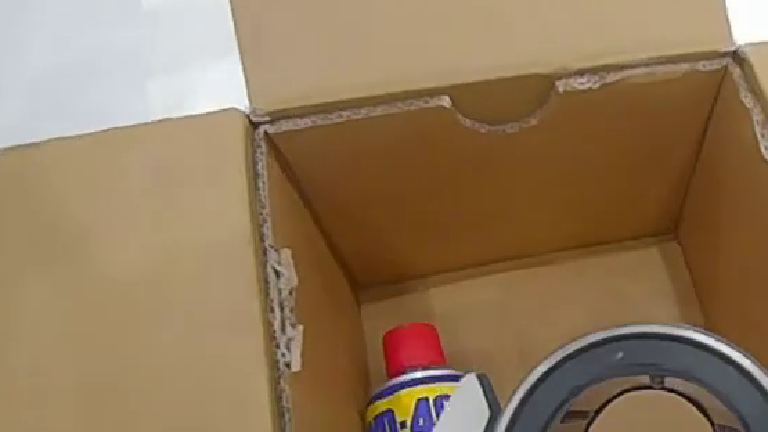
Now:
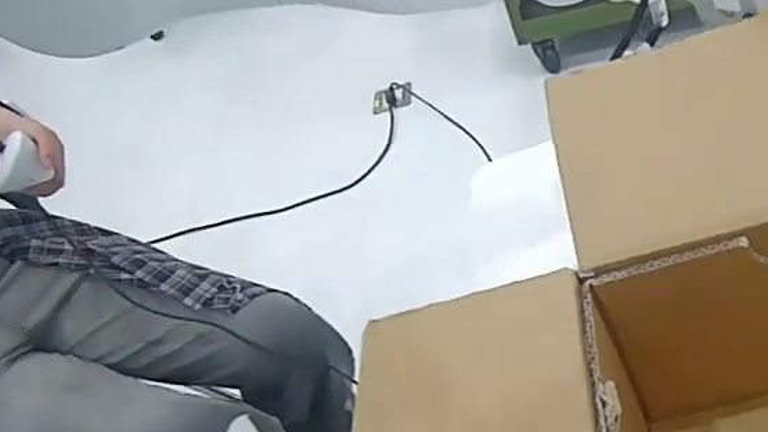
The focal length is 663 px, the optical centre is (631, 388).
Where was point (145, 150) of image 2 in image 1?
out of view
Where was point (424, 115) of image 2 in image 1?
out of view
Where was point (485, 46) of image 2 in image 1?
out of view
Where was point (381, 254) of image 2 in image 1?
[42, 51]
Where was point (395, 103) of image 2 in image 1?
out of view
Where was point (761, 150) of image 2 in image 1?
out of view
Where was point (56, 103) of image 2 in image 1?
out of view
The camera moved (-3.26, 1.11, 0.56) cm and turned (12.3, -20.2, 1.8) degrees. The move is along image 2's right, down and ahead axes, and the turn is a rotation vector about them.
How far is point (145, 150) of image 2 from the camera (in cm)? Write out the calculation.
Match in image 1: out of view, so can't triangulate
Depth by eye ≈ 205.8 cm
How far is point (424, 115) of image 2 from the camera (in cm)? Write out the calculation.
Match in image 1: out of view, so can't triangulate
Depth by eye ≈ 185.7 cm
